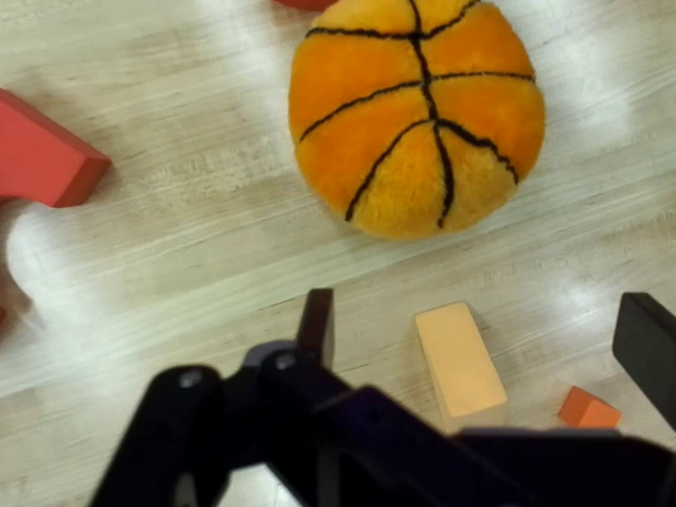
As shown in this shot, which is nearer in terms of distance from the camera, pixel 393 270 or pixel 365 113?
pixel 365 113

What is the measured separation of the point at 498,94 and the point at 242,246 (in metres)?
0.182

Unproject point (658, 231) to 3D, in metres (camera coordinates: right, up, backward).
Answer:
(0.224, 0.015, -0.344)

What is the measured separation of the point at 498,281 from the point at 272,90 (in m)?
0.193

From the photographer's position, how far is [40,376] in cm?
34.0

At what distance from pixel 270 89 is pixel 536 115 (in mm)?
163

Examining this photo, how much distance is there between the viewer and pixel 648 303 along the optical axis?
0.142 m

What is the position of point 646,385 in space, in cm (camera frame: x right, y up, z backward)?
(8.5, -3.7, -13.7)

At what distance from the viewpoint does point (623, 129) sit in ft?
1.101

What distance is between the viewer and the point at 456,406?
30.2 cm

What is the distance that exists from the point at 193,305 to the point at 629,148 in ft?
1.011

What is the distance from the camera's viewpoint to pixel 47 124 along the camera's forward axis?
1.003 feet

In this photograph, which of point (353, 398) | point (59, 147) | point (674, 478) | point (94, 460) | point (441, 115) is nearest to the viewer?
point (674, 478)

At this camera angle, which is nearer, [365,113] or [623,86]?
[365,113]

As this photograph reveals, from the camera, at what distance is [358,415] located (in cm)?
8.9

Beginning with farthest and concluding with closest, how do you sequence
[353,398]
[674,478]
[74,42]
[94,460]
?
[94,460]
[74,42]
[353,398]
[674,478]

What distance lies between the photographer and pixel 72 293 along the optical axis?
0.335 meters

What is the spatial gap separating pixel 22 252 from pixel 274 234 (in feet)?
0.494

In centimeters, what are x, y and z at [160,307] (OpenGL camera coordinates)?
(-11.1, -3.4, -33.7)

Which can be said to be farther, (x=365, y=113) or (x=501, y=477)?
(x=365, y=113)

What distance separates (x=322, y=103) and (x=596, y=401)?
0.856 feet

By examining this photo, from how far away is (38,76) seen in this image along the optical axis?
1.050 ft

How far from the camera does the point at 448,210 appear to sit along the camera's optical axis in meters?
0.250
